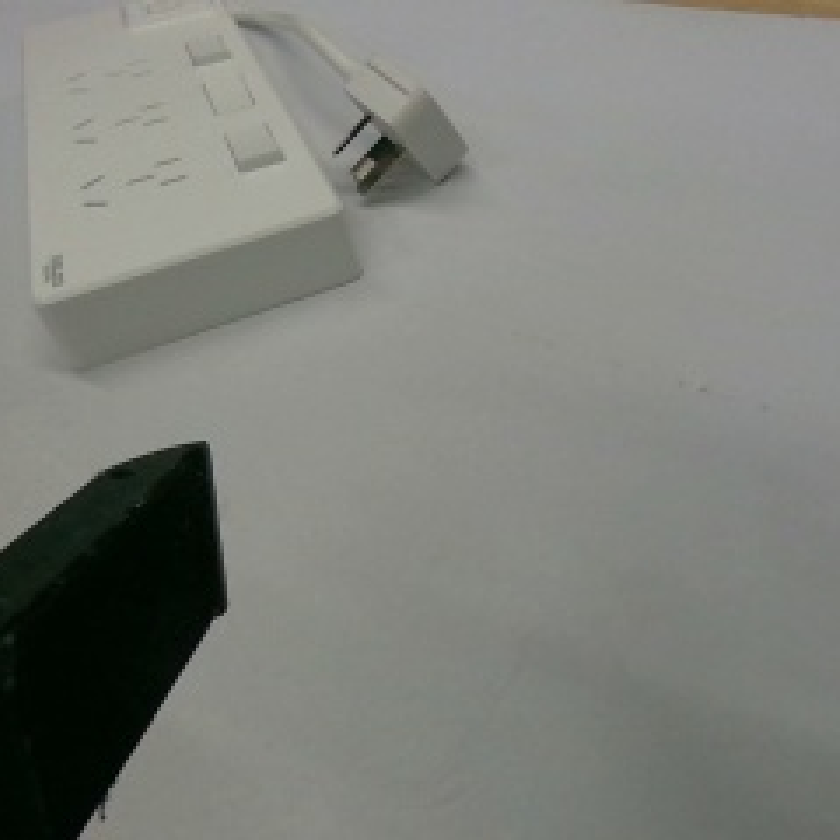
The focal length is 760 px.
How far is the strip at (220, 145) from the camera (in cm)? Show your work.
Real size ≈ 12.3 cm
Edge pixels: (29, 209), (411, 82)
Size in the image = √((411 - 29)² + (209 - 82)²) = 403 px
Depth = focal length × real size / size in the image = 760 × 12.3 / 403 = 23.2 cm
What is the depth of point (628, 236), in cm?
23.4
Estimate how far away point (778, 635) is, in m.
0.146
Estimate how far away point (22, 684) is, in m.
0.060
